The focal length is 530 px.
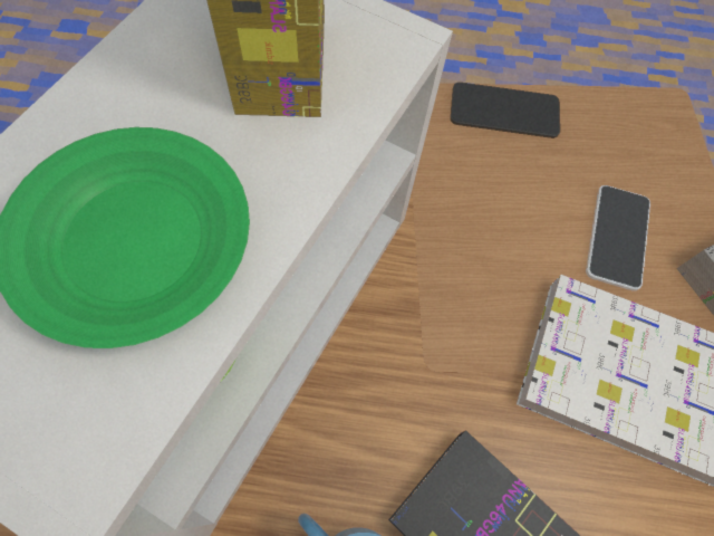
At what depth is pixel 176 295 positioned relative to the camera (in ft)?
1.02

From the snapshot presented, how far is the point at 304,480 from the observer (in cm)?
56.0

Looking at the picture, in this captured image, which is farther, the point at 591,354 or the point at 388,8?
the point at 591,354

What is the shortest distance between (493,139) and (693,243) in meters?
0.29

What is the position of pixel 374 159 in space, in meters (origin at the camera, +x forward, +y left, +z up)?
(0.537, -0.017, 0.110)

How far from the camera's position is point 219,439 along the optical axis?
422 millimetres

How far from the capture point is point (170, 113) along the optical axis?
37.4 centimetres

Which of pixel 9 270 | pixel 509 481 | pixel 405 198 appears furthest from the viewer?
pixel 405 198

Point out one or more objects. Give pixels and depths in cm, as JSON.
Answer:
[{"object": "phone", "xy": [618, 238], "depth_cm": 68.5}, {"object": "plate", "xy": [122, 237], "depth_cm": 32.9}]

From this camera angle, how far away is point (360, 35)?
1.353 feet

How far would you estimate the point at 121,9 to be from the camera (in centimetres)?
163.8

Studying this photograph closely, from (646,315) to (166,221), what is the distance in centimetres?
54.1

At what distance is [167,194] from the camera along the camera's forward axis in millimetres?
343

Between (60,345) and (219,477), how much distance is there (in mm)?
292

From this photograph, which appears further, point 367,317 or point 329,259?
point 367,317

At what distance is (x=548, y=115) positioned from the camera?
76.2 centimetres

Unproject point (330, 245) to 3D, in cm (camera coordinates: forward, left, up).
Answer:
(49.6, 2.4, 2.1)

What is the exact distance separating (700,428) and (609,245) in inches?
9.19
